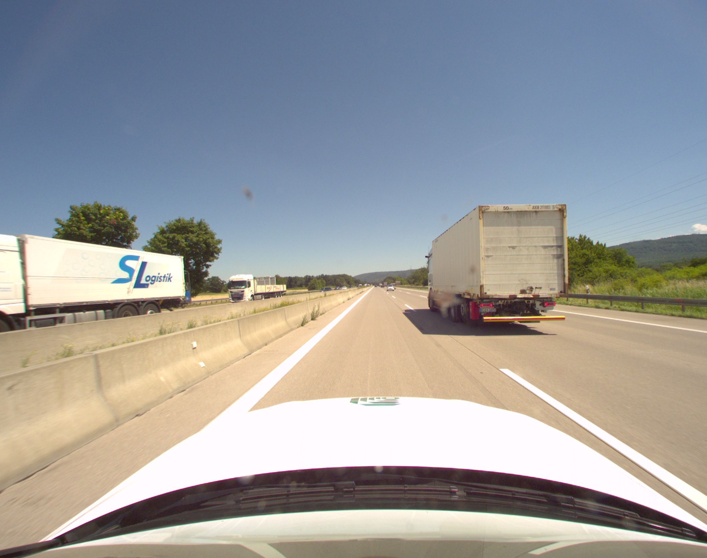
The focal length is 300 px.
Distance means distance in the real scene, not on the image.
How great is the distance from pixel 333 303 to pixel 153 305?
10484 millimetres

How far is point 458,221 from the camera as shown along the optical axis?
10.9 m

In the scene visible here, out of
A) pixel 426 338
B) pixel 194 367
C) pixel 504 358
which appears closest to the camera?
pixel 194 367

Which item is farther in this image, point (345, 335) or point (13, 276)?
point (13, 276)

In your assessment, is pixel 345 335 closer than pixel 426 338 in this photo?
No

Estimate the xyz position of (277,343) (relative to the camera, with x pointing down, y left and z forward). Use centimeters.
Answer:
(171, 199, 822)

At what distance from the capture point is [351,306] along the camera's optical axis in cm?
2151

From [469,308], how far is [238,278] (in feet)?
114

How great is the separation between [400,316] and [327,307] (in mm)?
5641

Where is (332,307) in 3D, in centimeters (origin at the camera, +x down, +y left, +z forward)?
(184, 131, 1993)

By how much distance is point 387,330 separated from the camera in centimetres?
1005

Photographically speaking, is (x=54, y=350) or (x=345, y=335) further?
(x=345, y=335)

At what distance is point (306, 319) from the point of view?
1197 cm

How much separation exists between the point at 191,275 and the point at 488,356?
18127 millimetres

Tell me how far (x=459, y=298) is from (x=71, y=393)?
10.9 meters

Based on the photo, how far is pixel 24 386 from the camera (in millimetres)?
2879

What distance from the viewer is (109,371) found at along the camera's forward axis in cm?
370

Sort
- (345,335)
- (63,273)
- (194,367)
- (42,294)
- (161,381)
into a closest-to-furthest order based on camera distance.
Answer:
(161,381), (194,367), (345,335), (42,294), (63,273)

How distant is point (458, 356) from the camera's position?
619cm

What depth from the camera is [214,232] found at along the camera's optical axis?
142ft

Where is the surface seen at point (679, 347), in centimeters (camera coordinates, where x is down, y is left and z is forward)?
(152, -737, 637)

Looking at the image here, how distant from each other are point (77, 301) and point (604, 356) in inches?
651

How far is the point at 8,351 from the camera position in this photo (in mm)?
4708
